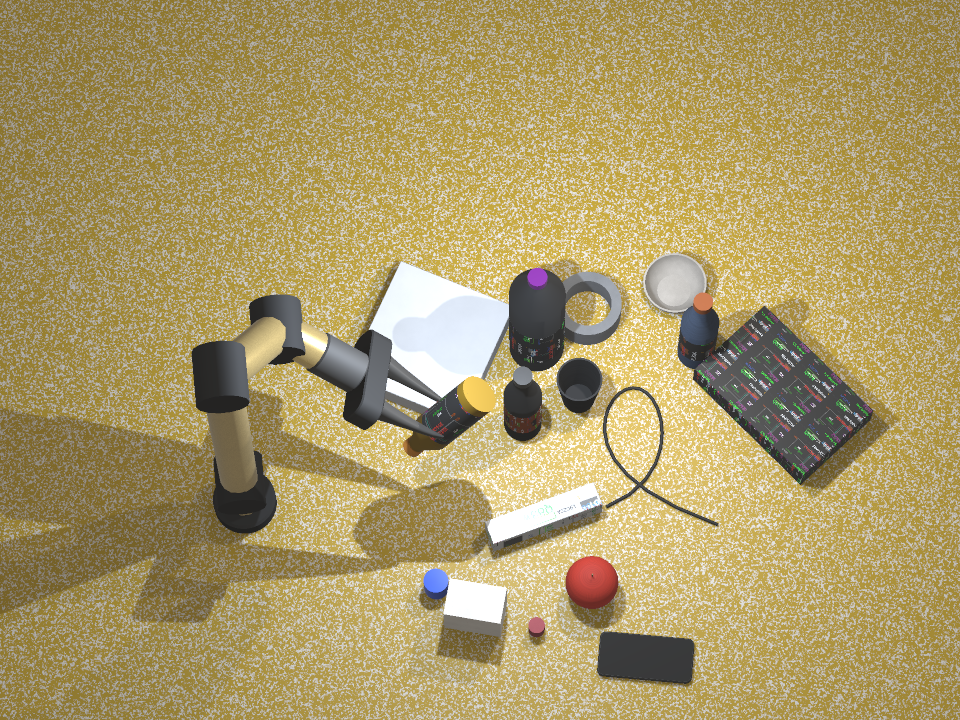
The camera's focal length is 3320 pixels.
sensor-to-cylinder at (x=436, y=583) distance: 16.9 feet
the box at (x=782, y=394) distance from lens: 17.2 feet
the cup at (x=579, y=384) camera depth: 17.4 feet
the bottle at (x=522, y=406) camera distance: 16.8 feet
